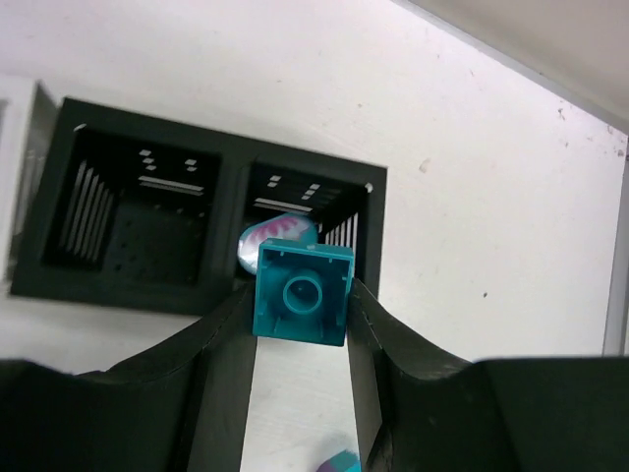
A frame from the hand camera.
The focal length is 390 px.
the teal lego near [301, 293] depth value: 14.0 cm.
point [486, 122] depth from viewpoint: 44.8 cm.
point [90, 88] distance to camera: 33.5 cm.
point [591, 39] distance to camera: 44.4 cm.
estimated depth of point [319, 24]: 41.2 cm.
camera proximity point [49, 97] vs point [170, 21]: Point [49, 97].
